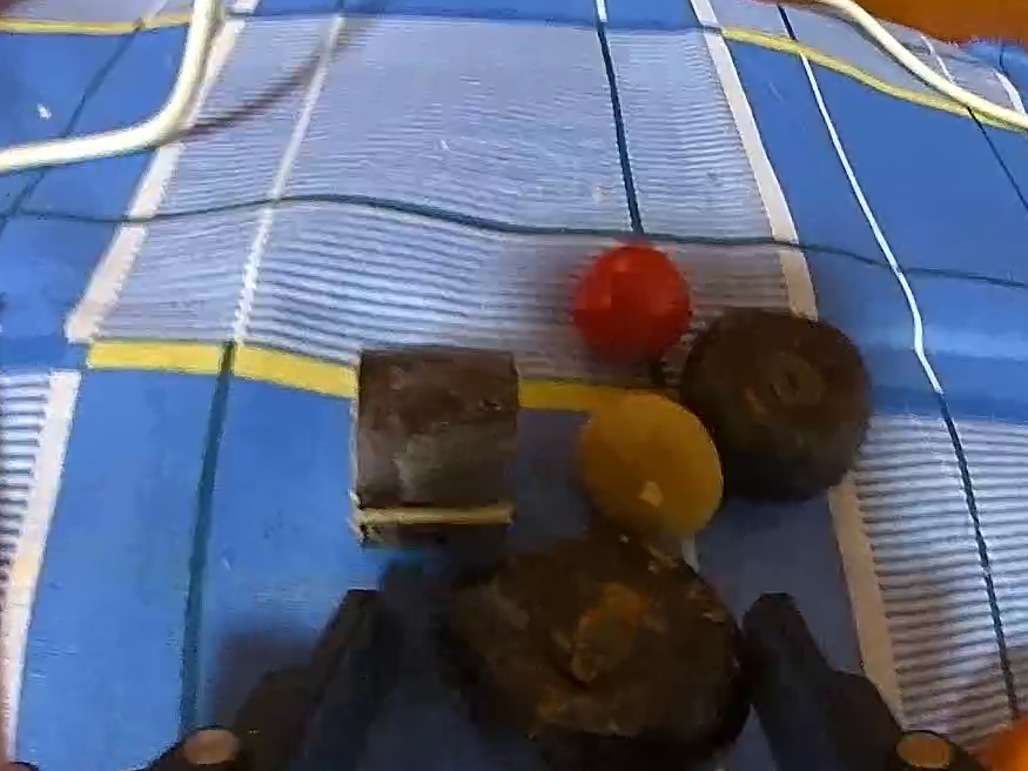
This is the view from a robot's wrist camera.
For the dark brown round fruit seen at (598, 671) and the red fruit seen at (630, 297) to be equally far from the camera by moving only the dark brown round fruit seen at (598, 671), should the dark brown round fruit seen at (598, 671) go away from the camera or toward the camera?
Away from the camera
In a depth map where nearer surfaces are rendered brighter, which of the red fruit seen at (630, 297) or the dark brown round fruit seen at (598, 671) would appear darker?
The red fruit
